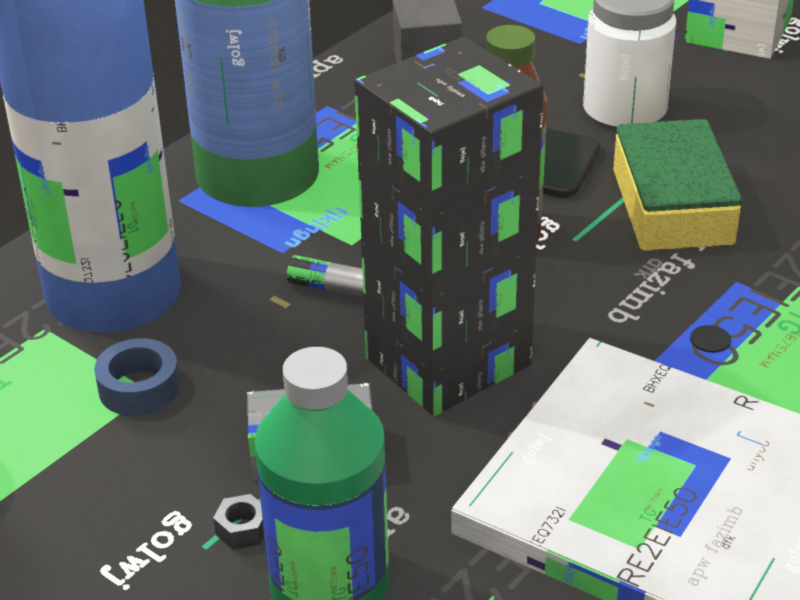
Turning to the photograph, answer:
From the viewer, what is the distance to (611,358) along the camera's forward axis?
3.102 feet

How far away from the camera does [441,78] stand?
0.853m

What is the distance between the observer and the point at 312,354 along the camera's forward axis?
755 mm

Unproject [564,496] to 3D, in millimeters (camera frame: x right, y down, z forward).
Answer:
(89, 106, 858)

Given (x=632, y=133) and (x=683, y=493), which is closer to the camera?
(x=683, y=493)

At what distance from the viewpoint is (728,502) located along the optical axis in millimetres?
852

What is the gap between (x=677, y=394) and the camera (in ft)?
3.018

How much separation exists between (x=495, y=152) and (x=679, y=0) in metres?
0.538

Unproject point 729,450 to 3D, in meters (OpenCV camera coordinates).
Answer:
(0.182, 0.083, 0.883)

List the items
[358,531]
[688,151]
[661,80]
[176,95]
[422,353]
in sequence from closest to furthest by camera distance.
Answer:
1. [358,531]
2. [422,353]
3. [688,151]
4. [661,80]
5. [176,95]

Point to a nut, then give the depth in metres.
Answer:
[239, 531], 0.850 metres

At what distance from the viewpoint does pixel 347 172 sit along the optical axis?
1.137 meters

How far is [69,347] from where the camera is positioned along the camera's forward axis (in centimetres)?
99.1

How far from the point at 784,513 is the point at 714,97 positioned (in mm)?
451

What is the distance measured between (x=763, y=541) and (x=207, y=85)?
1.543 ft

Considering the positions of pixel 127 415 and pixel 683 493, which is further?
pixel 127 415

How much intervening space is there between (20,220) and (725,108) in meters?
1.502

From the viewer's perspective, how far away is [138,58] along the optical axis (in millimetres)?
910

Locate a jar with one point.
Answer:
(629, 60)
